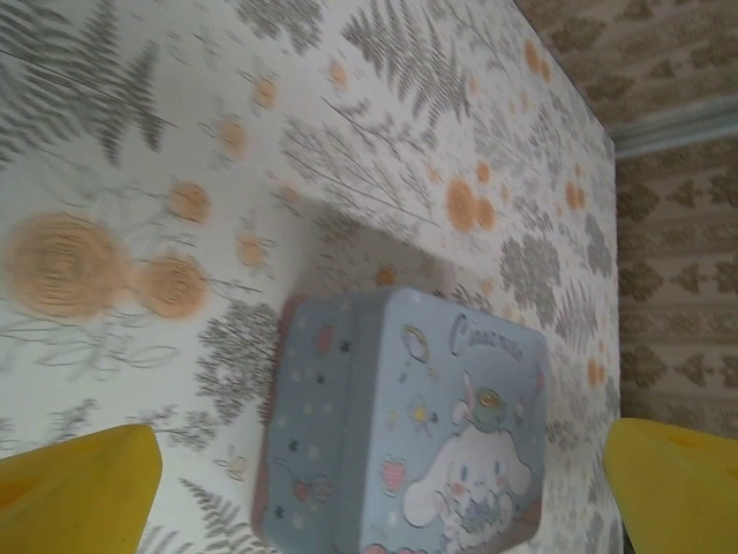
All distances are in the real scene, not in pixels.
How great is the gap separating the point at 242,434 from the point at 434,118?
274mm

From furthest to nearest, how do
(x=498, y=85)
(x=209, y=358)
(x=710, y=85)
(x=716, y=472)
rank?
(x=710, y=85), (x=498, y=85), (x=209, y=358), (x=716, y=472)

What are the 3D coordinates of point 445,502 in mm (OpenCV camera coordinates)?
(34, 105, 209)

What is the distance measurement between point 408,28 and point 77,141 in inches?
10.29

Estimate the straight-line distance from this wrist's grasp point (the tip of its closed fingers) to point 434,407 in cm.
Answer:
11.8

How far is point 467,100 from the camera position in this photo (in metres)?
0.40

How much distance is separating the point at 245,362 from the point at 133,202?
3.51 inches

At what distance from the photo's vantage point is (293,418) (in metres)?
0.21

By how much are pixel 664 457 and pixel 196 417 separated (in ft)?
0.60

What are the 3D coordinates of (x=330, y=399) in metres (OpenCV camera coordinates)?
(-0.019, 0.054, 0.197)

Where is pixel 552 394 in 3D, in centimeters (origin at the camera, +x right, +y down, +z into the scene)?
(20.1, 13.0, 50.0)

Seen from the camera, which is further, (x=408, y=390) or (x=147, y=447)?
(x=408, y=390)

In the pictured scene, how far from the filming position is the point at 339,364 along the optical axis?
19.8 cm

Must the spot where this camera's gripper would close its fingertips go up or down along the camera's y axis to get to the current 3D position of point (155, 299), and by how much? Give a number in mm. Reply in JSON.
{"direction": "up", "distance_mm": 25}

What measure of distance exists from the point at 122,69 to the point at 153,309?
0.335 feet

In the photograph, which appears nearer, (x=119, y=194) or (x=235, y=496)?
(x=119, y=194)

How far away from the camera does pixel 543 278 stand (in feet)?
1.65

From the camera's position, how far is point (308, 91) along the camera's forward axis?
0.864 ft

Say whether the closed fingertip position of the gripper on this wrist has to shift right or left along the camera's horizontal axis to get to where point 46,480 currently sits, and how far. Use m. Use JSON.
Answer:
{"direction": "left", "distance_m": 0.052}

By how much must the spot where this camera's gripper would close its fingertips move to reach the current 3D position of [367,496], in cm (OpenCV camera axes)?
(-0.4, 5.0, 7.8)

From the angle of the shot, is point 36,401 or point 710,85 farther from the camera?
point 710,85

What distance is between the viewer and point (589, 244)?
637mm

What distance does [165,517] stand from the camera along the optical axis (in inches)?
7.40

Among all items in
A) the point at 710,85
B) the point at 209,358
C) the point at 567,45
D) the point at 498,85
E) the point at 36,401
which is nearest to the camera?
the point at 36,401

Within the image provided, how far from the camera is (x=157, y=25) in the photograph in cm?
20.0

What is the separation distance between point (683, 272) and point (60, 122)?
821mm

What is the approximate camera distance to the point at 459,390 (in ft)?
0.73
